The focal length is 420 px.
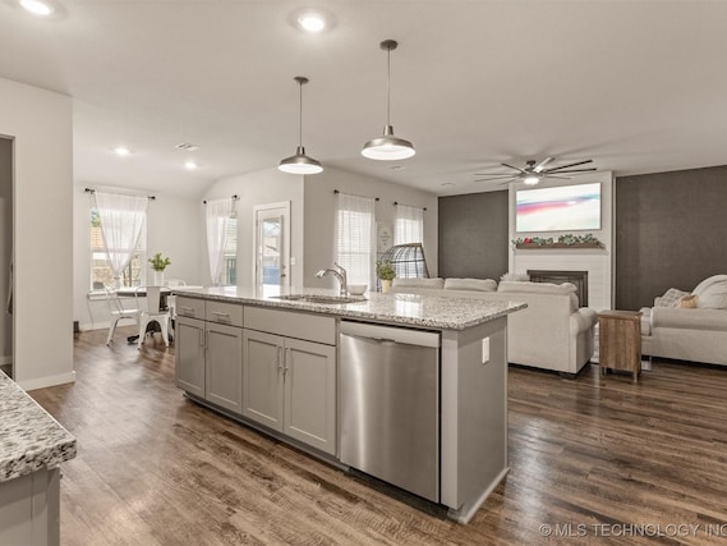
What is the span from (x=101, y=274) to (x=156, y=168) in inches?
86.0

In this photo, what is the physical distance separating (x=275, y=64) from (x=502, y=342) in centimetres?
267

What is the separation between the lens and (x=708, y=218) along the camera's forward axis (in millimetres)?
6734

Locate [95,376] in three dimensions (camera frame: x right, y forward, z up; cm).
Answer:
(-270, 426, -104)

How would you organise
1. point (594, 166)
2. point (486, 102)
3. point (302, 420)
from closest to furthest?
point (302, 420) < point (486, 102) < point (594, 166)

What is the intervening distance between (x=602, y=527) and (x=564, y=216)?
6.47 m

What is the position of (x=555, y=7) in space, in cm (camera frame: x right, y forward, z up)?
(116, 255, 161)

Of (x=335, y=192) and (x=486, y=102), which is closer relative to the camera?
(x=486, y=102)

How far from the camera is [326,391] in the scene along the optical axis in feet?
7.88

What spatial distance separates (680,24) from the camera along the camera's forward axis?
8.97ft

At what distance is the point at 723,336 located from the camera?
448 cm

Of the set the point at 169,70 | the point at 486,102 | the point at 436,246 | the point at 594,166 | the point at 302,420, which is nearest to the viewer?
the point at 302,420

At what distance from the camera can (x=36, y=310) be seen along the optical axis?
3869mm

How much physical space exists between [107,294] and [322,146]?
12.1 ft

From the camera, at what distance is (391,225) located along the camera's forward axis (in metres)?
8.17

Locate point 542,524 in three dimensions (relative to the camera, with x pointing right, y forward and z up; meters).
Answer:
(0.81, 1.92, -1.14)

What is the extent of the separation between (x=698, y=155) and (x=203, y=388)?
7068mm

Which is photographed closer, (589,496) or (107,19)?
(589,496)

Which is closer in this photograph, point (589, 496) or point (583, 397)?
point (589, 496)

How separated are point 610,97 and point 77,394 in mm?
5510

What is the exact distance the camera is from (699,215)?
6.80 metres

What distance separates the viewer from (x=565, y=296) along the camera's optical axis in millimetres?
4173

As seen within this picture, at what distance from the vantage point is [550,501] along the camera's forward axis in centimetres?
209
